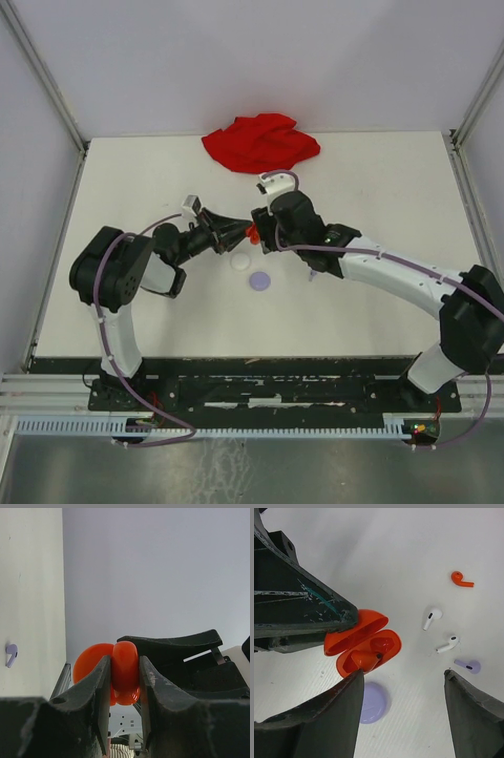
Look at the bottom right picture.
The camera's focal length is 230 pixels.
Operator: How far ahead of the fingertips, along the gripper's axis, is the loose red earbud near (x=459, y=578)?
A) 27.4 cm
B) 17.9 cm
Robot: B
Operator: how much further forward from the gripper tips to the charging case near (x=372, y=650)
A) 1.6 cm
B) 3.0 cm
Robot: A
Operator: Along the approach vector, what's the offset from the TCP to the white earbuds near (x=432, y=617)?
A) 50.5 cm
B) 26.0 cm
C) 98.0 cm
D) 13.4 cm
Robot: D
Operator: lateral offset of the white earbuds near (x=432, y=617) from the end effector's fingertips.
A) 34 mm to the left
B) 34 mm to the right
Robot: B
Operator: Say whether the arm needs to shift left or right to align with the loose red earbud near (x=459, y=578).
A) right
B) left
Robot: A
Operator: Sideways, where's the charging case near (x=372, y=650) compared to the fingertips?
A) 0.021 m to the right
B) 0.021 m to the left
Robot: B
